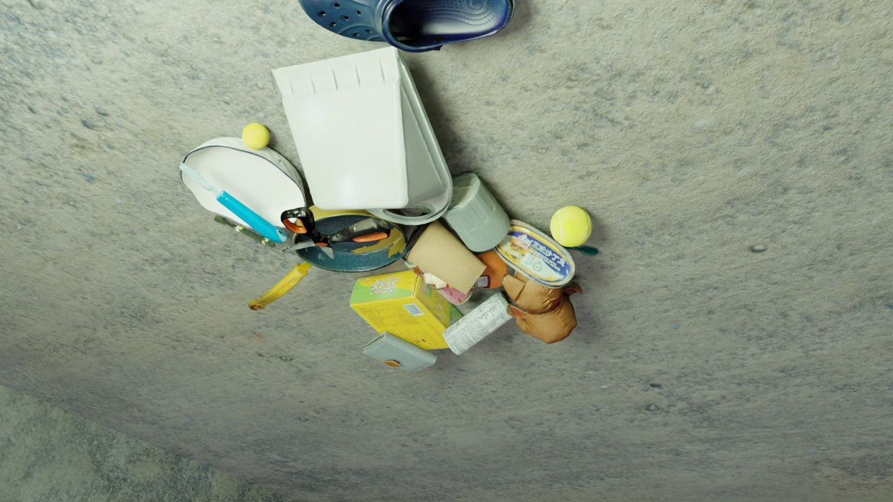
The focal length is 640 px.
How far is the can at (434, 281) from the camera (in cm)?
119.6
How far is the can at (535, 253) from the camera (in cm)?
105.5
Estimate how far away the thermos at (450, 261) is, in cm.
108.1
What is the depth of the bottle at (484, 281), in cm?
114.2
